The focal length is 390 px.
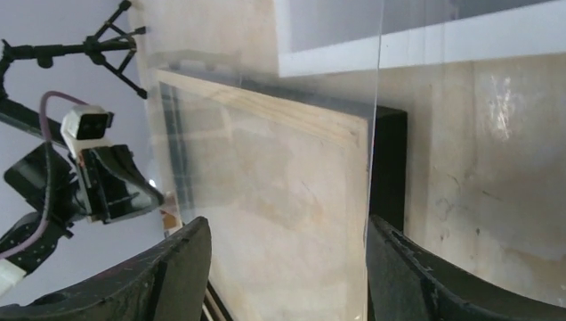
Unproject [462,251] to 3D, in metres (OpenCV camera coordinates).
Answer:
(0.068, 0.034, 0.141)

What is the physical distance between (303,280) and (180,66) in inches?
12.61

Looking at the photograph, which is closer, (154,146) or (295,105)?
(295,105)

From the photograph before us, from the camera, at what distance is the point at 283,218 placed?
28.8 cm

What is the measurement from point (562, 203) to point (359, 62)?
0.10 m

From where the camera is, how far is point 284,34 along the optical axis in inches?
8.65

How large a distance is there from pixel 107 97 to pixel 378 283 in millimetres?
844

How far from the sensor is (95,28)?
81.0 centimetres

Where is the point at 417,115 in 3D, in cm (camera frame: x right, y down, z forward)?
(5.3, -1.7, 14.8)

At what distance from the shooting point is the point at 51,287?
86.3cm

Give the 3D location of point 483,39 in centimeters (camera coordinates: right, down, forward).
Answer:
(6.2, -3.7, 11.6)

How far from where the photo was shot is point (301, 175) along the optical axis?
9.76 inches

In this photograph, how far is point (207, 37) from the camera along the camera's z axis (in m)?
0.36

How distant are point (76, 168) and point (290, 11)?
16.13 inches

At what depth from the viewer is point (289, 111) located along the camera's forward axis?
20.3 centimetres

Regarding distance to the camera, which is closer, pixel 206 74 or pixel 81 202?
pixel 206 74

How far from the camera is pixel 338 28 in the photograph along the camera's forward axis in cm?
17.5

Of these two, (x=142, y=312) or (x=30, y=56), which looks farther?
(x=30, y=56)

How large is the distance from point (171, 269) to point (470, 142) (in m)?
0.10

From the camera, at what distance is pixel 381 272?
11.9 centimetres

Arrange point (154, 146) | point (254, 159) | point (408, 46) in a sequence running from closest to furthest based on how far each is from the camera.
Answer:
point (408, 46) < point (254, 159) < point (154, 146)

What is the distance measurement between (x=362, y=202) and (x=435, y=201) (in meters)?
0.03

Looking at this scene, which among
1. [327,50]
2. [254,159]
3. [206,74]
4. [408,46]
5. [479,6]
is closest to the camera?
[479,6]
